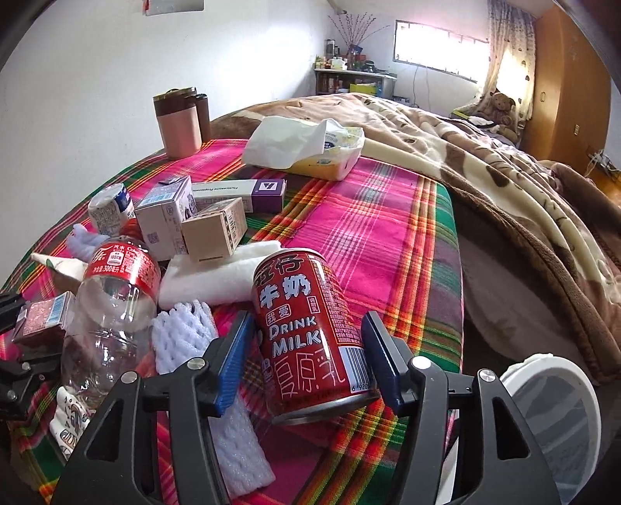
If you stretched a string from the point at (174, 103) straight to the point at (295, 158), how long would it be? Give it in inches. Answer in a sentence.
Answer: The point at (174, 103) and the point at (295, 158) are 10.6 in apart.
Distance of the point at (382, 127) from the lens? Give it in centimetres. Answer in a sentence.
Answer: In this image, the depth of the point at (382, 127) is roughly 65.6 cm.
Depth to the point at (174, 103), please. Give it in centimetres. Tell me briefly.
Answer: The point at (174, 103) sits 30.5 cm from the camera.
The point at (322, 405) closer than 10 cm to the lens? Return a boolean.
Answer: True
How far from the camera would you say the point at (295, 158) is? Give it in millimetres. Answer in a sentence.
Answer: The point at (295, 158) appears at a camera distance of 256 mm.
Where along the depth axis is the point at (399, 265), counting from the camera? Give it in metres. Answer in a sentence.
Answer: From where the picture was taken, the point at (399, 265) is about 0.186 m away.
